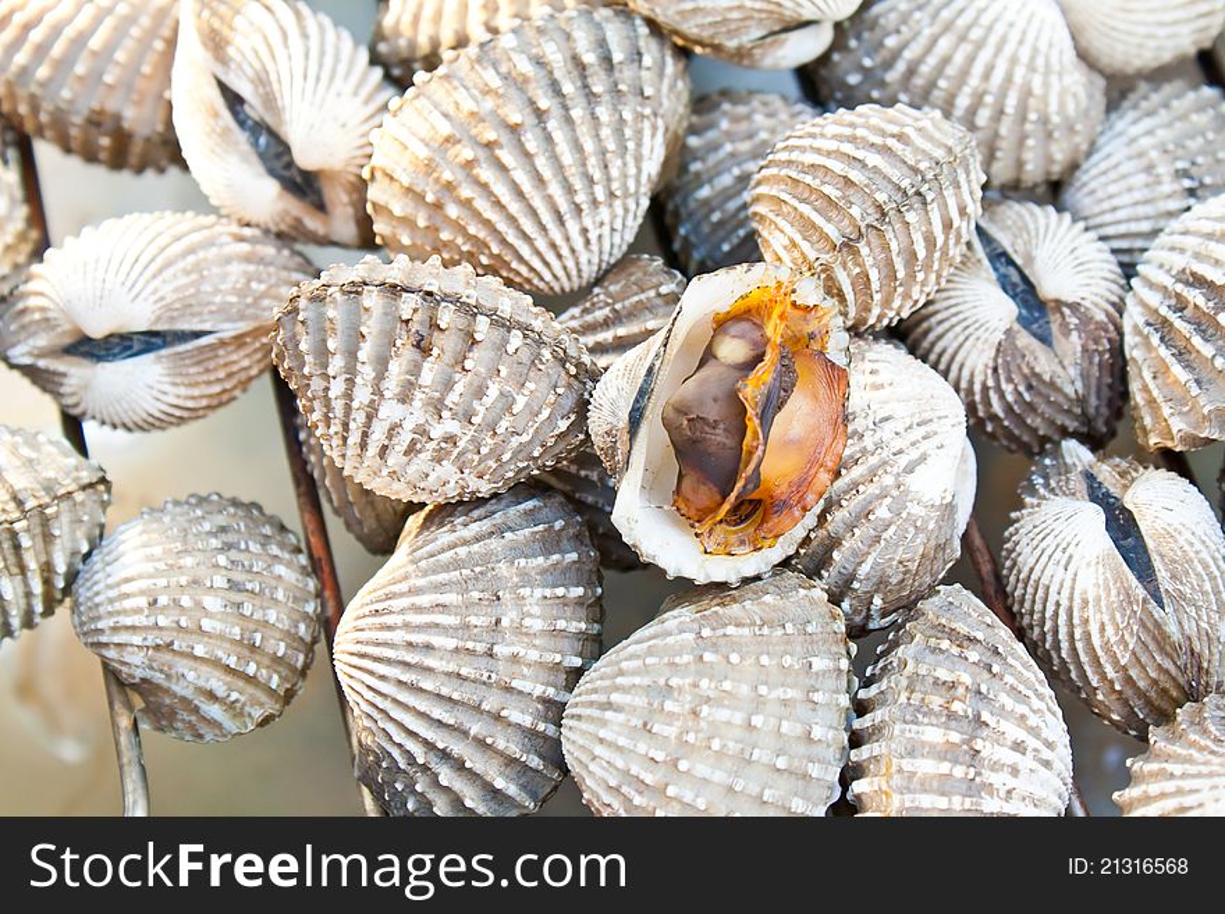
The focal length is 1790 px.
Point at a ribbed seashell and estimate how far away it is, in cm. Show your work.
Location: (472, 655)
Endpoints: (419, 814), (525, 486)
Span in the image = √((525 − 419)² + (814 − 486)²) = 345 px
Actual span ≈ 4.0 cm
Depth = focal length × actual span / span in the image = 1790 × 4.0 / 345 = 20.8 cm
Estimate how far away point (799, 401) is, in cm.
20.3
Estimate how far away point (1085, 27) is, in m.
0.24
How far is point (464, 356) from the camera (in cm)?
20.1
